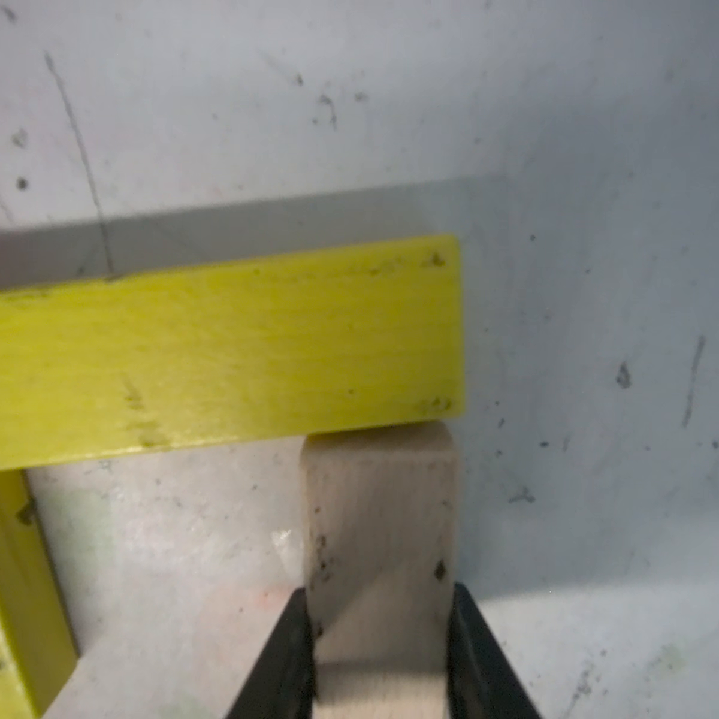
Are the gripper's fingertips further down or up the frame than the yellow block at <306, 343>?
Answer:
Down.
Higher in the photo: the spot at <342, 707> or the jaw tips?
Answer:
The jaw tips.
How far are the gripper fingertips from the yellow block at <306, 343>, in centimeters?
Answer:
Approximately 6.2 cm.
